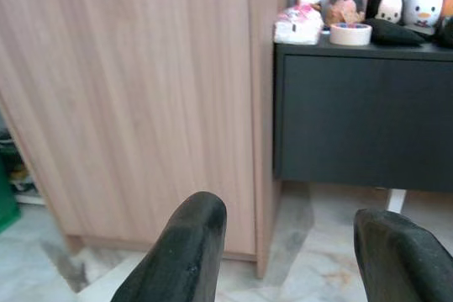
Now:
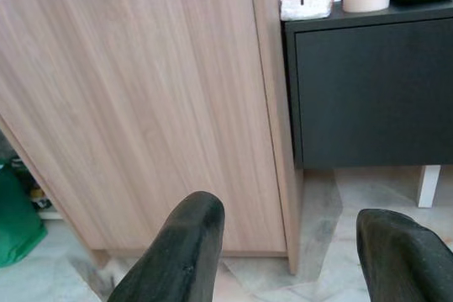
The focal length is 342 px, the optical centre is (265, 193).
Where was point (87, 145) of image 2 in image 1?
[80, 130]
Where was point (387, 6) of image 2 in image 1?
[367, 43]
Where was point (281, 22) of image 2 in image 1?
[274, 43]
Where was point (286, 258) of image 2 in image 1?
[254, 263]
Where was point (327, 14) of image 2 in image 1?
[315, 42]
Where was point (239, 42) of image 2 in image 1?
[234, 54]
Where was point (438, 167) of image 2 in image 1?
[403, 194]
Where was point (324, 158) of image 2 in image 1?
[301, 172]
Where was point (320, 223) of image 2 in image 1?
[291, 234]
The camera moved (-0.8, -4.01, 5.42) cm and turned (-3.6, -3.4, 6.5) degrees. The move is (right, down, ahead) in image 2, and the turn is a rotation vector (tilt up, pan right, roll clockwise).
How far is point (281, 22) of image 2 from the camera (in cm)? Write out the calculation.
In image 1: (274, 43)
Lens distortion: small
Corrected for the turn = (274, 43) rotated by (3.6, 3.4, -6.5) degrees = (276, 15)
Disparity in y = 15 - 22 = -7 px, too small to triangulate
Depth by eye ≈ 68.1 cm
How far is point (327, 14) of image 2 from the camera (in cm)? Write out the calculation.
In image 1: (315, 42)
Lens distortion: small
Corrected for the turn = (315, 42) rotated by (3.6, 3.4, -6.5) degrees = (318, 8)
Disparity in x = 318 - 327 = -9 px, too small to triangulate
Depth by eye ≈ 66.5 cm
